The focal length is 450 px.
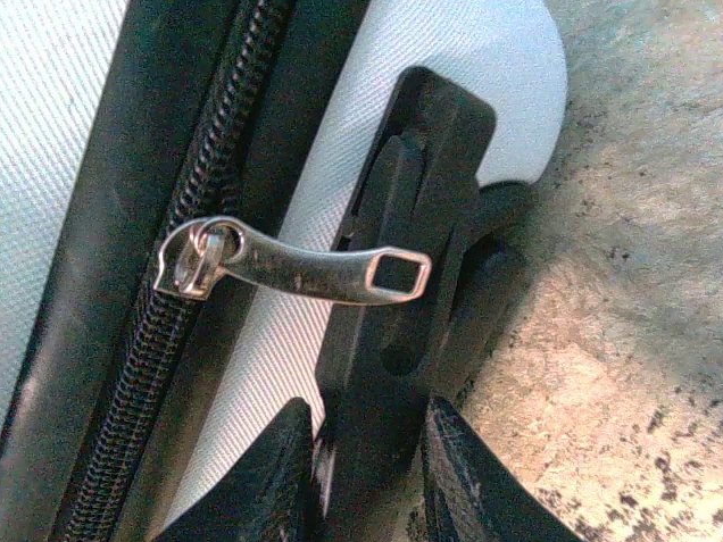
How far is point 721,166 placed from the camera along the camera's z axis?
10.7cm

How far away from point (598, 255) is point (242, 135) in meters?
0.10

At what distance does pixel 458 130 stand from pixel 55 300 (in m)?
0.08

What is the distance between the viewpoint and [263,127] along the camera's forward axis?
0.257ft

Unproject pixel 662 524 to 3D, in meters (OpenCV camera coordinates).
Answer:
(0.068, 0.058, 0.100)

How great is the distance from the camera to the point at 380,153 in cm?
8.7

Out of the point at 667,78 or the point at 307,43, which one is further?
the point at 667,78

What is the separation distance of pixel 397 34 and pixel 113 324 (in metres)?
0.08

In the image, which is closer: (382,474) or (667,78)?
(382,474)

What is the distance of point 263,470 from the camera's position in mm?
60

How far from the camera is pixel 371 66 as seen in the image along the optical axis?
8.7cm

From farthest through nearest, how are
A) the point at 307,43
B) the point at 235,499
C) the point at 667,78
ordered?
the point at 667,78
the point at 307,43
the point at 235,499

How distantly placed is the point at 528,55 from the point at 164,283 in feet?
0.31

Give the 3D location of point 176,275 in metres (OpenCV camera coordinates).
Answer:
(-0.031, 0.001, 0.075)

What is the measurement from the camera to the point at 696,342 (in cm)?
10.3

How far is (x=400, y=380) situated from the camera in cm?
8.2

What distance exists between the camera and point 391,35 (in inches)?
3.40

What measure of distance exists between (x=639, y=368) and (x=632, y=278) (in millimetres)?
23

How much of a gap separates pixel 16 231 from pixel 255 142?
45mm

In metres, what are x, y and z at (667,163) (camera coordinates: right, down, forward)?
(0.081, -0.028, 0.116)

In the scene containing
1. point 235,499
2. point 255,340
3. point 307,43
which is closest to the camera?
point 235,499

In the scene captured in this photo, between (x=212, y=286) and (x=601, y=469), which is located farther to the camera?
(x=601, y=469)

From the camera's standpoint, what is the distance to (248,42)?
0.235 feet
